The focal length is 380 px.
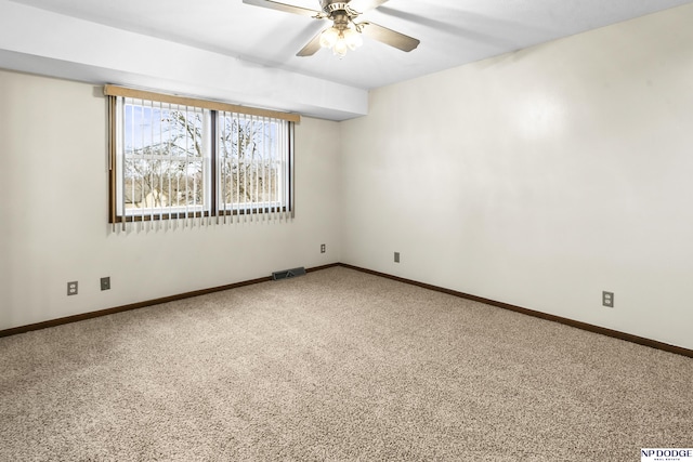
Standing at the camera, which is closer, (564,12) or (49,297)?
(564,12)

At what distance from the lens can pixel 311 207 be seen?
5180 millimetres

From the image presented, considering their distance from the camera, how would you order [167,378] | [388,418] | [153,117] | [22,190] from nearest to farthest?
[388,418] < [167,378] < [22,190] < [153,117]

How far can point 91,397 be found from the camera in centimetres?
213

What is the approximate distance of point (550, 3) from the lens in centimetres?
258

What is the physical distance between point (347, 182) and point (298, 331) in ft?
9.02

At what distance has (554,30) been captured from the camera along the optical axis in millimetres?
3035

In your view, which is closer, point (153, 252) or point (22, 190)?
point (22, 190)

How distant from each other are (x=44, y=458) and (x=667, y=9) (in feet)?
14.7

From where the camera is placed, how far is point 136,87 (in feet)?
11.6

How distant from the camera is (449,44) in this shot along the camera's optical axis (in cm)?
334

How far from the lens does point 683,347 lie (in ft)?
8.91

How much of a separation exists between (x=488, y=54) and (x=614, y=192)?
66.0 inches

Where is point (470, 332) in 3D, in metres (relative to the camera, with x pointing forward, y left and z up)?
(3.12, -1.02, -0.84)

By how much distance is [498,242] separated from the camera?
375cm

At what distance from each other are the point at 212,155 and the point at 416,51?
2368mm

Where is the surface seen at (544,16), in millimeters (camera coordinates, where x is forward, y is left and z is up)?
(2785, -1448, 1571)

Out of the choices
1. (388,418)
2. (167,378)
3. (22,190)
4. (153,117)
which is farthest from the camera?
(153,117)

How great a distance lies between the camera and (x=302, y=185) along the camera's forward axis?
5.06 metres

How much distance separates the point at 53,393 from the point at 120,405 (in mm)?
467

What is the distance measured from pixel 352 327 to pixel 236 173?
2292 mm

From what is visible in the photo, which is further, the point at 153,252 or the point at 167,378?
the point at 153,252

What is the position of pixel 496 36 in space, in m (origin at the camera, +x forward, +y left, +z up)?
(3.14, -1.24, 1.61)
